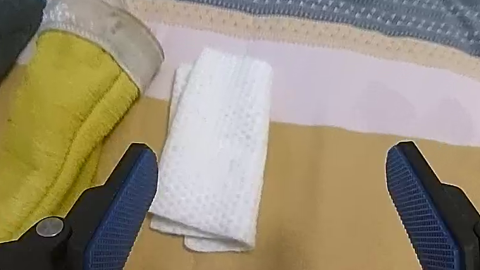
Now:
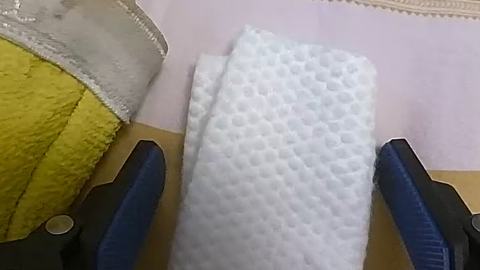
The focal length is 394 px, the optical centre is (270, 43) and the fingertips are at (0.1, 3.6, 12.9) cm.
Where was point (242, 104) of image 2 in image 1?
[201, 86]
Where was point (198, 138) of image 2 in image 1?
[177, 102]
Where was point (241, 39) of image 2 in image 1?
[201, 54]
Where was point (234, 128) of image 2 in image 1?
[196, 97]
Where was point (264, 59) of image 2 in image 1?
[213, 63]
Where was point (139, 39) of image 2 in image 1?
[150, 48]
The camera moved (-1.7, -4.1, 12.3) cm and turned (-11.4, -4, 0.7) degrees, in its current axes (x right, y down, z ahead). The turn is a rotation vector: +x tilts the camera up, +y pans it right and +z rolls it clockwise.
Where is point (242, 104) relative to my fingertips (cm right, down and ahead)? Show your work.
In image 1: (201, 86)
Lens distortion: small
With the camera's turn undone = (201, 86) rotated by (11.4, 4, -0.7) degrees = (229, 8)
Disparity in y = 8 - 104 = -96 px
Pixels from centre = 8 - 43 = -35 px
Depth = (focal length × move down - pixels from centre × move ahead) / disparity = (394 × (-4.1) - (-35) × 12.3) / (-96) = (-1615.4 - (-430.5)) / (-96) = -1184.9 / (-96) = 12.3 cm
Right of the camera = (x - centre x) × depth / focal length = (242 - 270) × 12.3 / 394 = -0.9 cm
Down from the camera = (y - centre y) × depth / focal length = (104 - 43) × 12.3 / 394 = 1.9 cm
From the fingertips = (right, down, depth) - fingertips = (-0.9, 1.9, 12.3) - (0.1, 3.6, 12.9) = (-1.0, -1.7, -0.6) cm
Between the fingers? maybe
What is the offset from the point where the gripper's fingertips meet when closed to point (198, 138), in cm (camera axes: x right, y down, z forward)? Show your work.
In image 1: (177, 102)
Lens distortion: small
With the camera's turn undone = (177, 102) rotated by (11.4, 4, -0.7) degrees = (207, 24)
Disparity in y = 24 - 138 = -114 px
Pixels from centre = 24 - 43 = -19 px
Depth = (focal length × move down - pixels from centre × move ahead) / disparity = (394 × (-4.1) - (-19) × 12.3) / (-114) = (-1615.4 - (-233.7)) / (-114) = -1381.7 / (-114) = 12.1 cm
Right of the camera = (x - centre x) × depth / focal length = (198 - 270) × 12.1 / 394 = -2.2 cm
Down from the camera = (y - centre y) × depth / focal length = (138 - 43) × 12.1 / 394 = 2.9 cm
From the fingertips = (right, down, depth) - fingertips = (-2.2, 2.9, 12.1) - (0.1, 3.6, 12.9) = (-2.3, -0.7, -0.8) cm
Between the fingers? maybe
